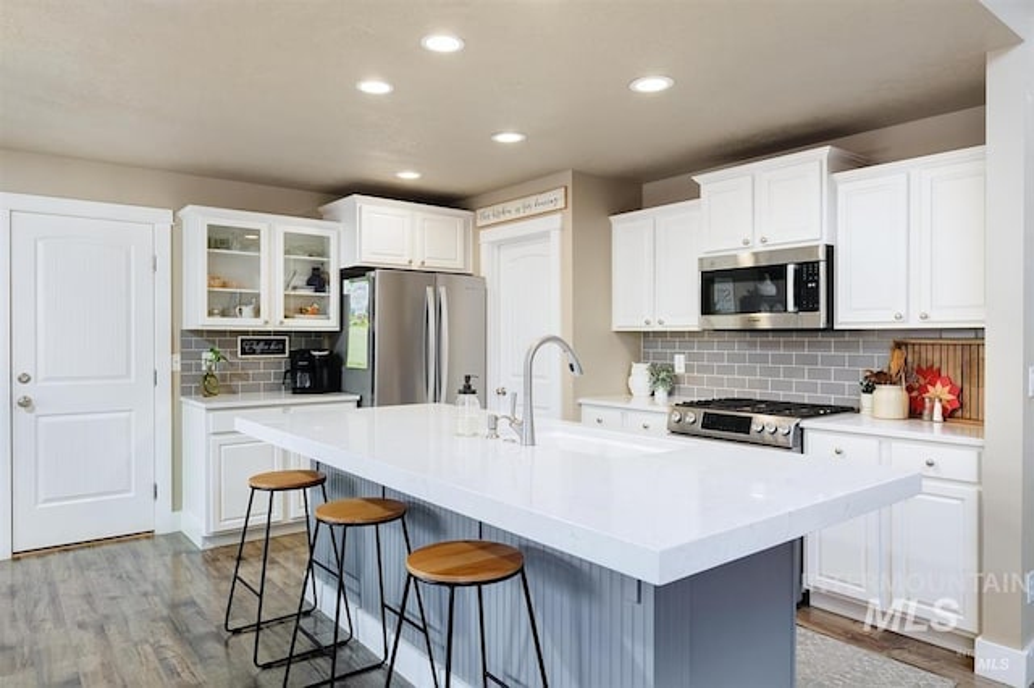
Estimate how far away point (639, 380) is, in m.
4.707
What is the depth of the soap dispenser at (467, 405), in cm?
260.5
